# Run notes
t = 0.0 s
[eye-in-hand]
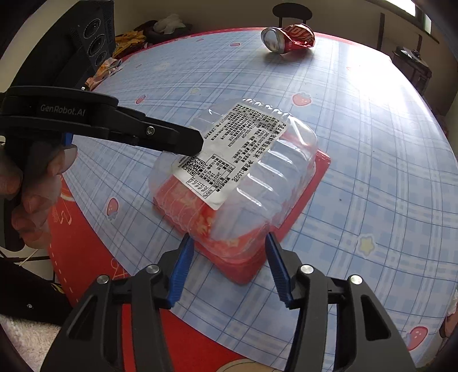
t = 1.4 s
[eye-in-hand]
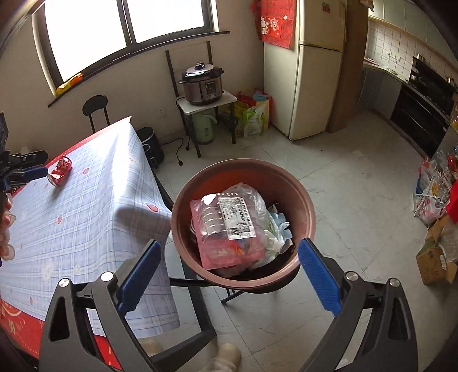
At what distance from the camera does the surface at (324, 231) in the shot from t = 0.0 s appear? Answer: About 13 centimetres.
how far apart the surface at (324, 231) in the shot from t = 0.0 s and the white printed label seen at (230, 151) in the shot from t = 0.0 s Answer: About 10 centimetres.
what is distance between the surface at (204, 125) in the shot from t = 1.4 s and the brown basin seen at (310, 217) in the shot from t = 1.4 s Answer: About 127 centimetres.
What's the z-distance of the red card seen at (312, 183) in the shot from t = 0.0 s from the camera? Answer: About 15 centimetres.
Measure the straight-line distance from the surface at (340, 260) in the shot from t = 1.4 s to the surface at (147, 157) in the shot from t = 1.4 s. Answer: About 156 centimetres.
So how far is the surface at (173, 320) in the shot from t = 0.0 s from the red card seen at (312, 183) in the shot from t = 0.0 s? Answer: About 18 centimetres.
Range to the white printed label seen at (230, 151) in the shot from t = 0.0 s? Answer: About 12 centimetres.
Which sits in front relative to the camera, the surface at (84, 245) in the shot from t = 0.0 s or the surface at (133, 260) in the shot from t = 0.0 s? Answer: The surface at (133, 260) in the shot from t = 0.0 s.
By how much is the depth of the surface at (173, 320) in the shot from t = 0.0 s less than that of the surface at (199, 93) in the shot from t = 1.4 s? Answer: 90 centimetres.
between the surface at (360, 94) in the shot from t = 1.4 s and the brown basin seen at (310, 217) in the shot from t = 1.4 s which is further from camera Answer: The surface at (360, 94) in the shot from t = 1.4 s.
